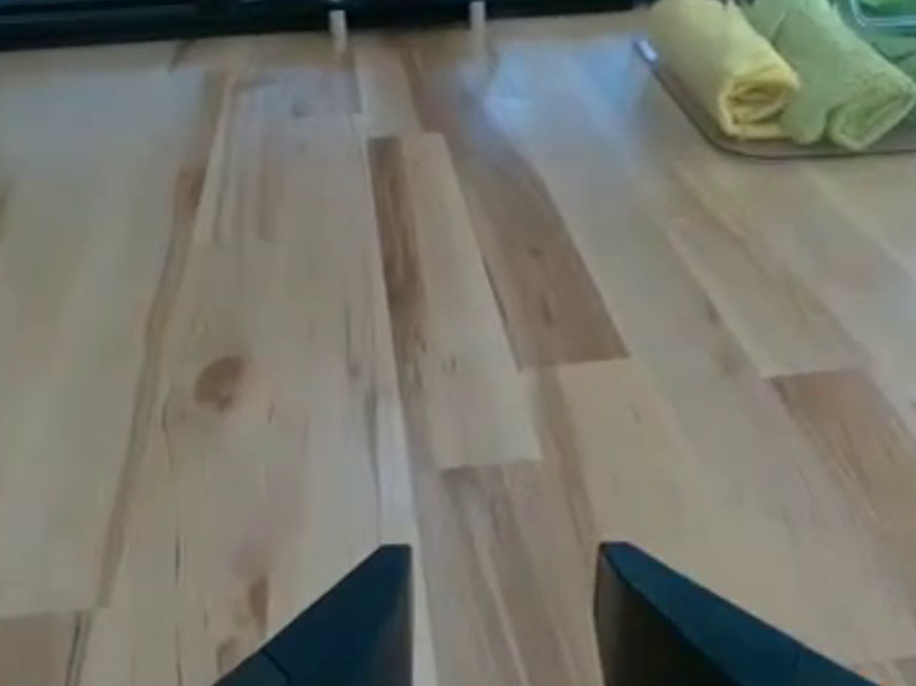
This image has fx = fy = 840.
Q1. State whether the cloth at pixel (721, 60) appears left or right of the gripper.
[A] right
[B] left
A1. A

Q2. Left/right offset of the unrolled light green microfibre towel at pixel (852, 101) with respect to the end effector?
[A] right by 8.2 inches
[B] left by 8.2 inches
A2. A

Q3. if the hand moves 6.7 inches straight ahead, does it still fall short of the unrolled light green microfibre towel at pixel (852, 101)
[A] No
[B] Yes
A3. B

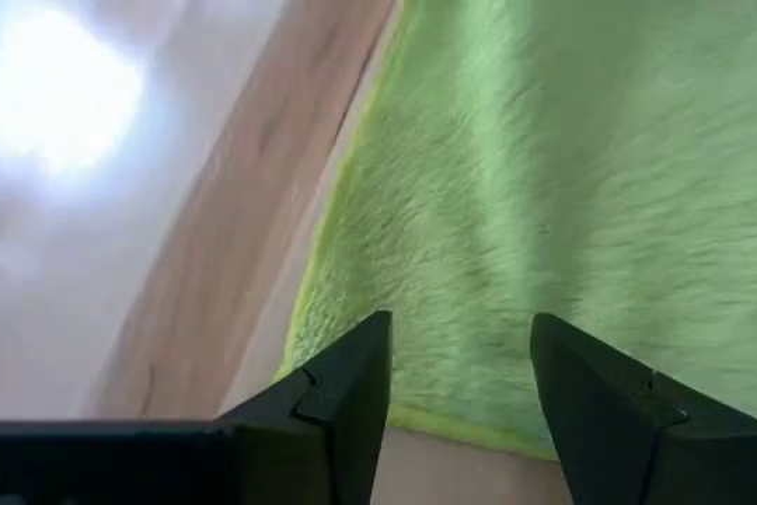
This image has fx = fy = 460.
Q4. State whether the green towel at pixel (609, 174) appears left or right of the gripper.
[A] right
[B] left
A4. A

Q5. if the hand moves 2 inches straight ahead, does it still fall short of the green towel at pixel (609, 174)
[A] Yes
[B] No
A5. B

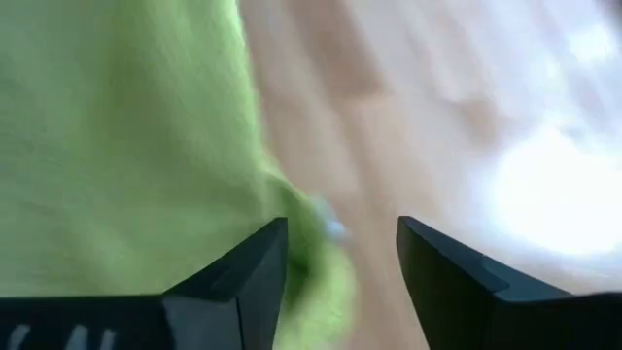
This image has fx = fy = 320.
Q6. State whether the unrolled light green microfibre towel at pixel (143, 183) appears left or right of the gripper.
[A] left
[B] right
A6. A

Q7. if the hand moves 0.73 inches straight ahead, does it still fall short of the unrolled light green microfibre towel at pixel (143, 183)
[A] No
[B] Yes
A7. B

